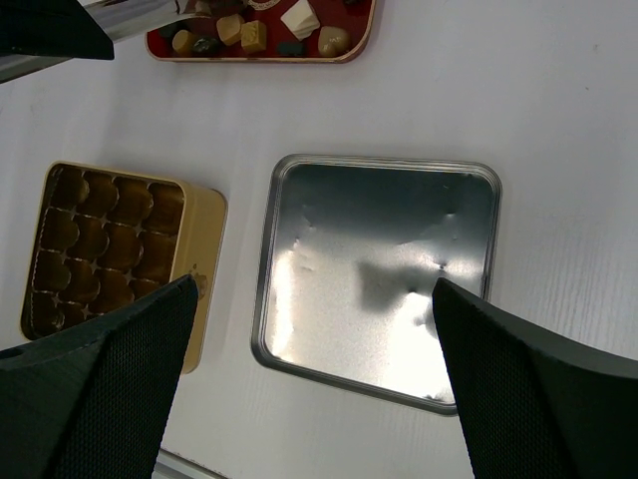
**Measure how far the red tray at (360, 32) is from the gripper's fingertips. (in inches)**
Approximately 10.4 in

